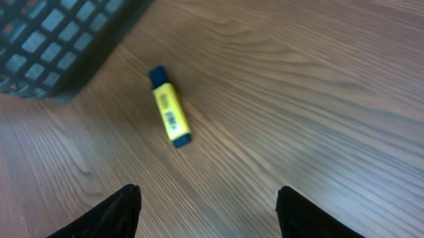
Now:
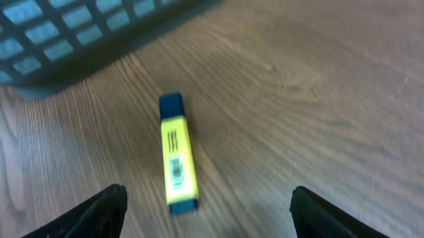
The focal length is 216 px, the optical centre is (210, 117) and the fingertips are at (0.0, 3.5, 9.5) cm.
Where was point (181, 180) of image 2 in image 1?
[175, 123]
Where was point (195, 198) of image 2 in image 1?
[188, 132]
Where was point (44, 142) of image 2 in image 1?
[83, 129]
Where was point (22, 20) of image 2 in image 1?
[35, 47]
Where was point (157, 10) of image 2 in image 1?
[125, 1]
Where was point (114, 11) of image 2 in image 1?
[92, 16]
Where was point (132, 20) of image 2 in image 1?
[109, 17]
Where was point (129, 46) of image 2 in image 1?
[116, 39]
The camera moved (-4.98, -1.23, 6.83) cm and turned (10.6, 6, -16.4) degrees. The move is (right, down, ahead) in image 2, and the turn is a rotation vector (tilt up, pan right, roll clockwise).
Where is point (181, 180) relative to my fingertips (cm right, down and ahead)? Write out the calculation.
Same point in image 1: (175, 123)
Lens distortion: small
With the camera's turn undone = (175, 123) rotated by (-10.6, -6, 16.4) degrees = (145, 150)
Shift in x = 145 - 181 = -36 px
Pixels from centre = 145 - 210 = -65 px
Depth = (focal length × move right - pixels from centre × move ahead) / shift = (216 × (-4.98) - (-65) × 6.83) / (-36) = (-1075.68 - (-443.95)) / (-36) = -631.73 / (-36) = 17.5 cm
Right of the camera = (x - centre x) × depth / focal length = (181 - 210) × 17.5 / 216 = -2.3 cm
Down from the camera = (y - centre y) × depth / focal length = (180 - 117) × 17.5 / 216 = 5.1 cm
Offset = (right, down, depth) - fingertips = (-2.3, 5.1, 17.5) - (0.0, 3.5, 9.5) = (-2.3, 1.6, 8.0) cm
If I closed now, would that point be between the fingertips? no
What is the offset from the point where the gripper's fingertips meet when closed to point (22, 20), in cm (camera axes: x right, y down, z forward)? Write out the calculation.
Same point in image 1: (35, 47)
Lens distortion: small
With the camera's turn undone = (35, 47) rotated by (-10.6, -6, 16.4) degrees = (30, 35)
Shift in y = 35 - 20 = 15 px
Pixels from centre = 35 - 117 = -82 px
Depth = (focal length × move down - pixels from centre × move ahead) / shift = (216 × (-1.23) - (-82) × 6.83) / 15 = (-265.68 - (-560.06)) / 15 = 294.38 / 15 = 19.6 cm
Right of the camera ≈ -17.2 cm
Down from the camera ≈ -9.0 cm
Offset = (right, down, depth) - fingertips = (-17.2, -9.0, 19.6) - (0.0, 3.5, 9.5) = (-17.2, -12.5, 10.1) cm
If I closed now, would that point be between the fingertips? no
